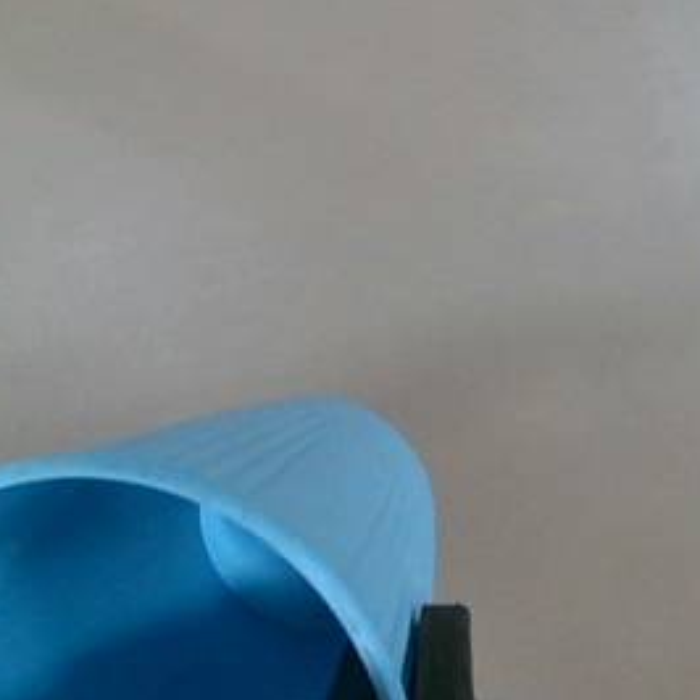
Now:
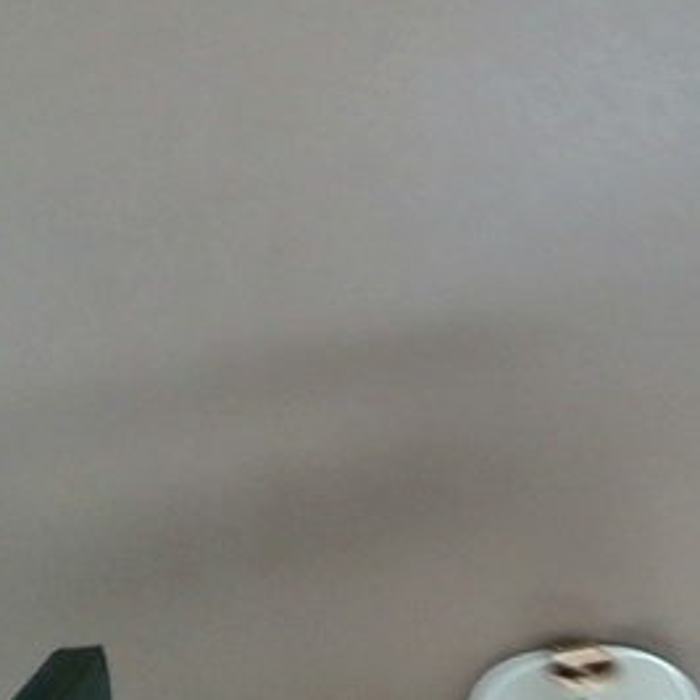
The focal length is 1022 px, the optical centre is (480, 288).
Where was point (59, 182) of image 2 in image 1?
[517, 199]
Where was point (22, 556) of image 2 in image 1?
[485, 645]
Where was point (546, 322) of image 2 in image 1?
out of view
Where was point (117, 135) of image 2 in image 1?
[585, 137]
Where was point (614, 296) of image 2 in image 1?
out of view
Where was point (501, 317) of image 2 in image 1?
out of view
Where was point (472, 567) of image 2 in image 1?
out of view
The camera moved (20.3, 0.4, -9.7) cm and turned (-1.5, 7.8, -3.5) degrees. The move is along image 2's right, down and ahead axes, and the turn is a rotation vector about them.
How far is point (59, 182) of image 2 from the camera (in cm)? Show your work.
Same point in image 1: (517, 199)
Lens distortion: small
Without the rotation = (517, 199) rotated by (1.5, -7.8, 3.5) degrees = (384, 170)
Shift in x = 384 - 59 = 325 px
Pixels from centre = 384 - 480 = -96 px
Depth = (focal length * move right - pixels from centre * move ahead) / shift = (1022 * 20.3 - (-96) * (-9.7)) / 325 = (20746.6 - 931.2) / 325 = 19815.4 / 325 = 61.0 cm
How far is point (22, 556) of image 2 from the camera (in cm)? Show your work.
Same point in image 1: (485, 645)
Lens distortion: small
Without the rotation = (485, 645) rotated by (1.5, -7.8, 3.5) degrees = (325, 614)
Shift in x = 325 - 22 = 303 px
Pixels from centre = 325 - 480 = -155 px
Depth = (focal length * move right - pixels from centre * move ahead) / shift = (1022 * 20.3 - (-155) * (-9.7)) / 303 = (20746.6 - 1503.5) / 303 = 19243.1 / 303 = 63.5 cm
